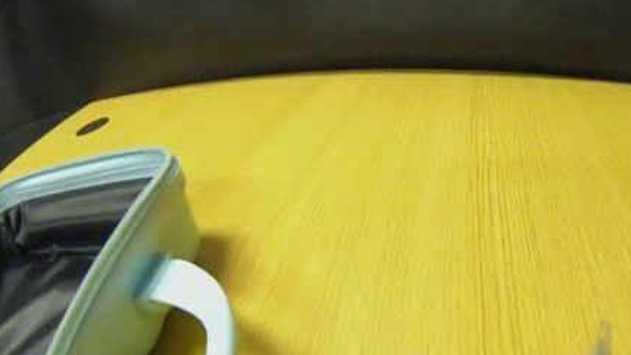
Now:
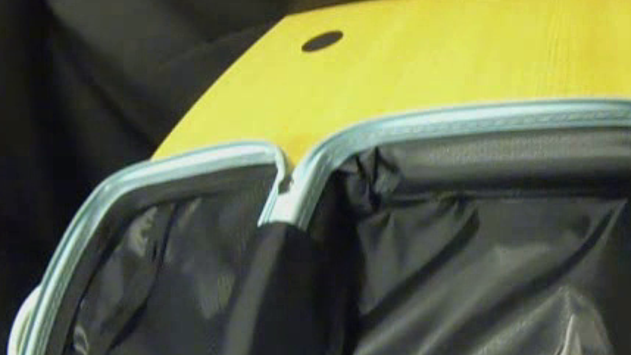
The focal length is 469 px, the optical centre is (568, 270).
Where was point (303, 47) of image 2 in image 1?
[77, 132]
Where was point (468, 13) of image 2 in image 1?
[200, 99]
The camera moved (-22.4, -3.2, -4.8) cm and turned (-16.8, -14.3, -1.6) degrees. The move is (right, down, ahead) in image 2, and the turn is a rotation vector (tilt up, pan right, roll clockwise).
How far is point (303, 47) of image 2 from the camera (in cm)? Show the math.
Match in image 1: (77, 132)
Lens distortion: too large to triangulate
Estimated depth ~ 45.0 cm
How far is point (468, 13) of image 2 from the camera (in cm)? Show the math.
Match in image 1: (200, 99)
Lens distortion: too large to triangulate
Estimated depth ~ 47.0 cm
